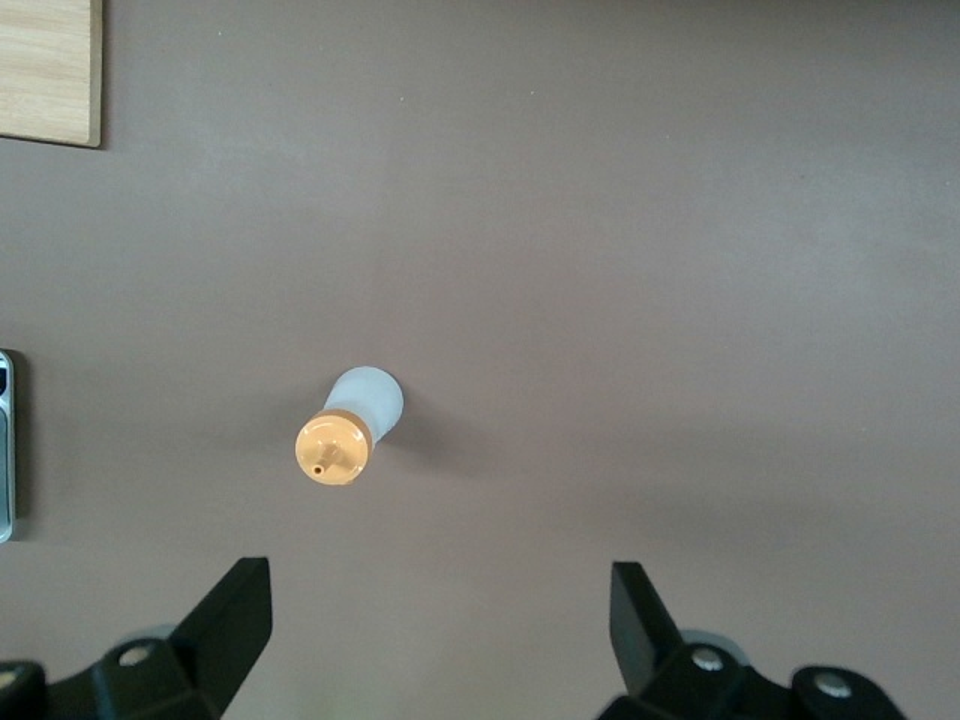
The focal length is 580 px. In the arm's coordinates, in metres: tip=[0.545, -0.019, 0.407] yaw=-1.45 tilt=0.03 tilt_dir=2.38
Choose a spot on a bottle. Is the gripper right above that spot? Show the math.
Bottle: pixel (338, 438)
Where the gripper would land: (479, 366)
Gap right in the picture: about -0.097 m
Gap up in the picture: about -0.029 m
Picture right, in the arm's axes = (cos(yaw), sin(yaw)) = (cos(-1.45), sin(-1.45)) = (0.121, -0.993)
Picture up, in the arm's axes = (-sin(yaw), cos(yaw)) = (0.993, 0.121)
Move = gap right * picture right + gap up * picture up = -0.097 * (0.121, -0.993) + (-0.029) * (0.993, 0.121) = (-0.041, 0.093) m
Goal = tip + move = (0.545, -0.019) + (-0.041, 0.093) = (0.504, 0.074) m
Length of the move = sqrt((-0.041)^2 + 0.093^2) = 0.102 m
Lined up (within 0.02 m)? 0.102 >= 0.02, so no
